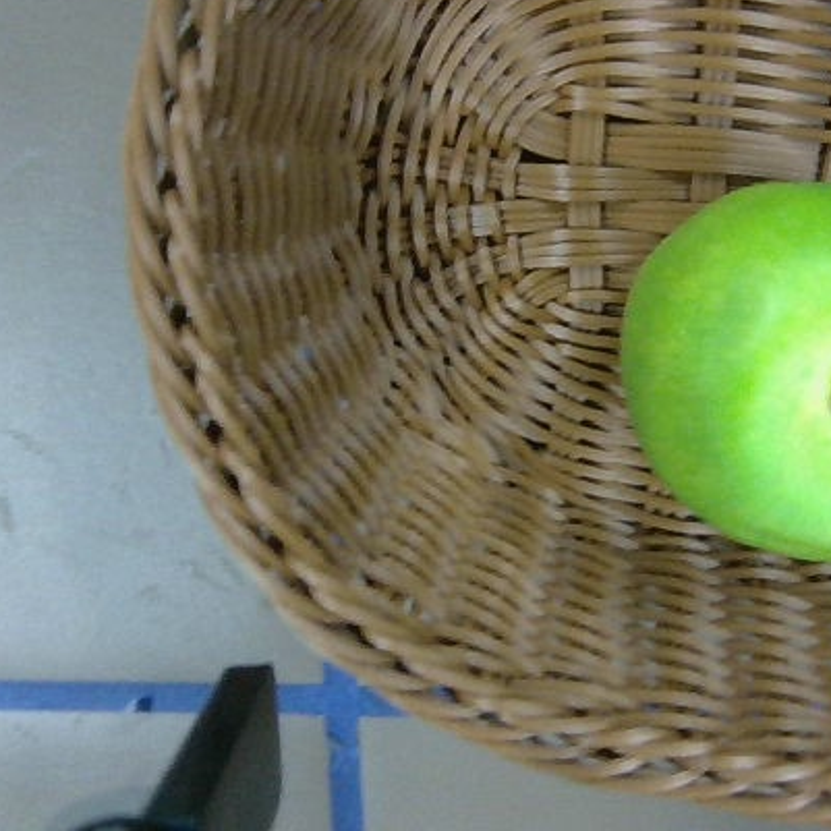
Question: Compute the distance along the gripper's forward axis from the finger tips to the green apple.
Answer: about 2.3 cm

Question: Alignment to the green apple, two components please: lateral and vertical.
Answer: 5.0 cm to the right, 5.1 cm up

